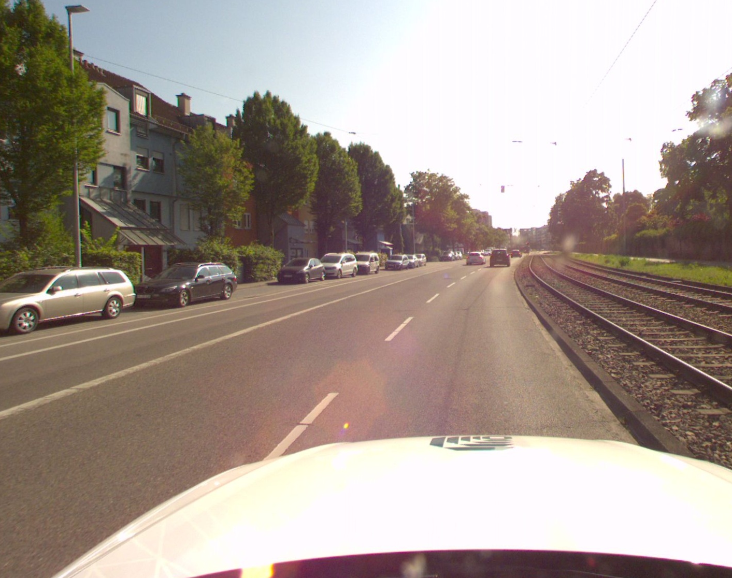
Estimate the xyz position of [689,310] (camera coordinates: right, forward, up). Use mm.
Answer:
(7436, 10441, -536)

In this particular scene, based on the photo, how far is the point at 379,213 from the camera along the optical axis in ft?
182

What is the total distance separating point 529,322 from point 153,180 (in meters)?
25.5

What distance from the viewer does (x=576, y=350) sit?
6695mm

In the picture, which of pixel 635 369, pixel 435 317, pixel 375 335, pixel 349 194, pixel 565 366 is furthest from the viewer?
pixel 349 194

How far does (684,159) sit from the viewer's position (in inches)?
1462

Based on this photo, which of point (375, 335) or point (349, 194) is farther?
point (349, 194)

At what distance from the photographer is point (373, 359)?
7.20 m

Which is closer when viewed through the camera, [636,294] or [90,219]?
[636,294]

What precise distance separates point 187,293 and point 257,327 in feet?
31.0

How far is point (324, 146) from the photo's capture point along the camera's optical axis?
44.7 metres

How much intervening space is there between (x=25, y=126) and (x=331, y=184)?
28.1 metres

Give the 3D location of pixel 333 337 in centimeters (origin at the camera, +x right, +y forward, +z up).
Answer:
(-48, 925, -83)

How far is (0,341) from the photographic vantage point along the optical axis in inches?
511

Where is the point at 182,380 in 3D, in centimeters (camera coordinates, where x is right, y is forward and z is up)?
(-211, 674, -106)

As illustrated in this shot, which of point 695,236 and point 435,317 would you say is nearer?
point 435,317

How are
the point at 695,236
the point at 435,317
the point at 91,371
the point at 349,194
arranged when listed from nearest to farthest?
1. the point at 91,371
2. the point at 435,317
3. the point at 695,236
4. the point at 349,194

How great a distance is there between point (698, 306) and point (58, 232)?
21.0 m

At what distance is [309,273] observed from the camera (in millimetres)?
30962

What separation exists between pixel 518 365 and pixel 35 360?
7741 mm

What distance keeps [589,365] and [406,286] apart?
16.2m

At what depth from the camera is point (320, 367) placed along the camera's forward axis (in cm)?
697

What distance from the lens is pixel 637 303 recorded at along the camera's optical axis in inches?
450
